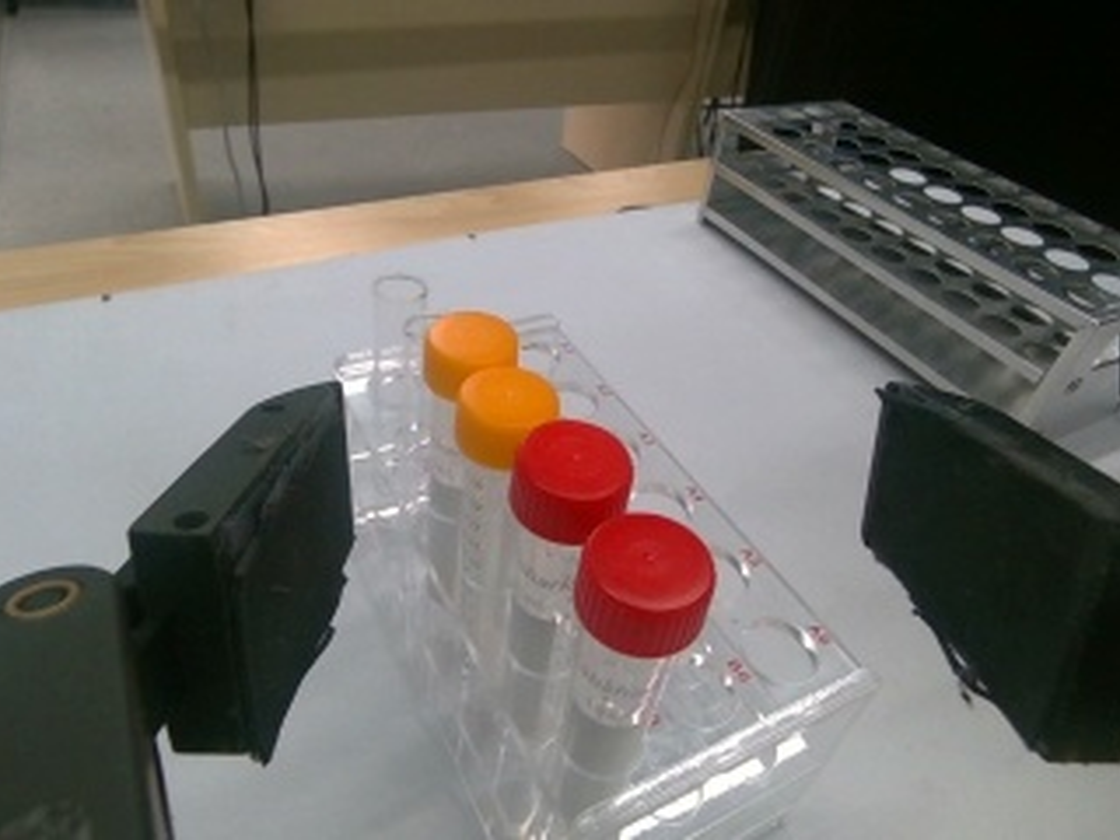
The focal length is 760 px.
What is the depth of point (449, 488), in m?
0.18
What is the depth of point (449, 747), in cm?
21.1
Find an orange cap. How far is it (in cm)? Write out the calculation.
Position in the image: (509, 397)
Opposite edges: (462, 451), (533, 374)
Size in the image = sqrt((533 - 462)^2 + (451 - 374)^2) = 105 px
Physical size: about 2.1 cm
Distance = focal length * physical size / size in the image = 760 * 2.1 / 105 = 15.2 cm
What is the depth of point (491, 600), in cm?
17.2
